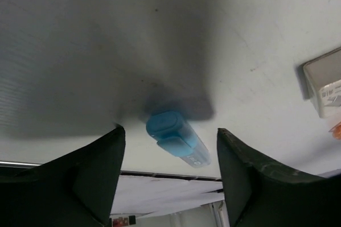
<question>Depth estimate for the white block seen at (335, 85), please.</question>
<answer>0.108 meters</answer>
<question>Please tell me the depth of the pen seen at (177, 139) as seen from the camera.</question>
<answer>0.139 meters</answer>
<question>Right or left: which way to slide the gripper toward the white block seen at (335, 85)?</question>
<answer>right</answer>
<question>Give the lateral move that would center the gripper on the pen seen at (177, 139).</question>
<answer>right: 0.005 meters</answer>
